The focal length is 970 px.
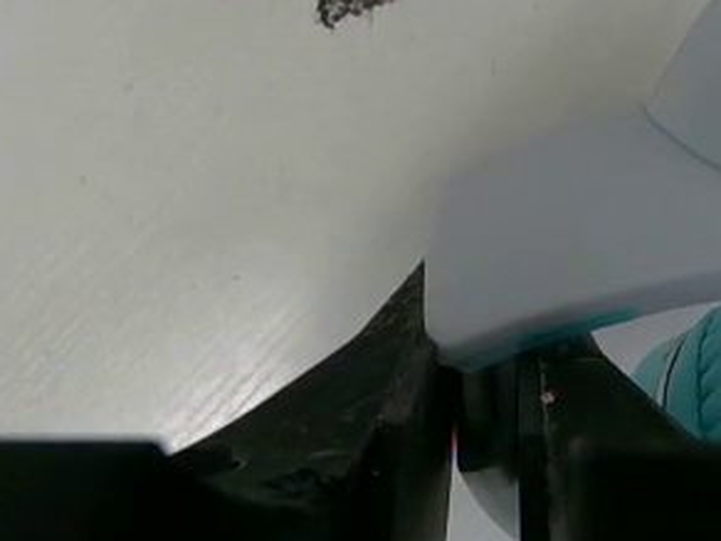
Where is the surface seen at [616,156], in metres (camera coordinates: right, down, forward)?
(0.030, -0.013, 0.111)

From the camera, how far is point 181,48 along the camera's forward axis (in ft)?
1.051

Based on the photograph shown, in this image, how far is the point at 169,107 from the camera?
0.319 metres

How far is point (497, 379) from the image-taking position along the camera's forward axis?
0.114 m

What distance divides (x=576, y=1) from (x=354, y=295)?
125 mm

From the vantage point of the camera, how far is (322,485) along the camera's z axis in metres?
0.074

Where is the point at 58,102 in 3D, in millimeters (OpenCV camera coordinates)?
(-93, -53, 319)

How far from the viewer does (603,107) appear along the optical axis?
0.318 metres

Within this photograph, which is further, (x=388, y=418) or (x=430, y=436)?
(x=430, y=436)

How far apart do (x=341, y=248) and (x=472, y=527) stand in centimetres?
9.7

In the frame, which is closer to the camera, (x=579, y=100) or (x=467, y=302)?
(x=467, y=302)

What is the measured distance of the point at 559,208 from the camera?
11.1 cm

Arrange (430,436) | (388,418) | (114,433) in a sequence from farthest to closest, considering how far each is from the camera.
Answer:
1. (114,433)
2. (430,436)
3. (388,418)

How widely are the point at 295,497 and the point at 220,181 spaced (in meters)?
0.258

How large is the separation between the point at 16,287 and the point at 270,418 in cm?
24.2

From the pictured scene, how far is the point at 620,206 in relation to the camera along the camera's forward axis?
0.107 m

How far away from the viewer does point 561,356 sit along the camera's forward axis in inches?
4.20

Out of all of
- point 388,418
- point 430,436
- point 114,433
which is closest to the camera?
point 388,418

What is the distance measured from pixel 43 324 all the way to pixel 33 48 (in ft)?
0.284

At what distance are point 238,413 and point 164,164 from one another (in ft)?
0.267

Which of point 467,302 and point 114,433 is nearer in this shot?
point 467,302

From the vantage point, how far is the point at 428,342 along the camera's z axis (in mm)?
116

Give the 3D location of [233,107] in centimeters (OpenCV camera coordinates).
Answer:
(-4.0, -5.3, 31.9)
